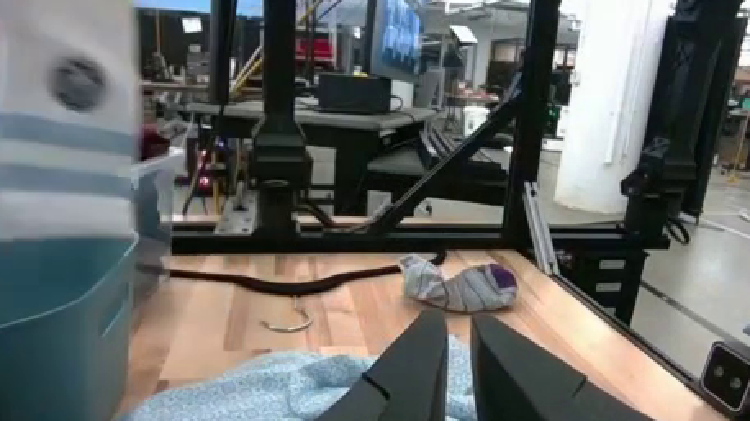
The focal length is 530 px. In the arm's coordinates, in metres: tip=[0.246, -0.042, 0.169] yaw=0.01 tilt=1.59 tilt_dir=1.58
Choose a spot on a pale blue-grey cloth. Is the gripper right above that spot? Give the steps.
Pale blue-grey cloth: at (251, 407)
Going straight down, the gripper lands: below the image
Offset right in the image ~ -0.094 m
Offset up in the image ~ 0.169 m
Image right, in the arm's axes = (cos(yaw), sin(yaw)) = (cos(0.01), sin(0.01)) = (1.000, 0.010)
Image up, in the arm's axes = (-sin(yaw), cos(yaw)) = (-0.010, 1.000)
Move = offset right * image right + offset up * image up = -0.094 * (1.000, 0.010) + 0.169 * (-0.010, 1.000) = (-0.096, 0.168) m
New position = tip + move = (0.246, -0.042) + (-0.096, 0.168) = (0.150, 0.126) m
Distance to move = sqrt((-0.096)**2 + 0.168**2) = 0.193 m
Lined up (within 0.02 m)? 0.193 >= 0.02, so no
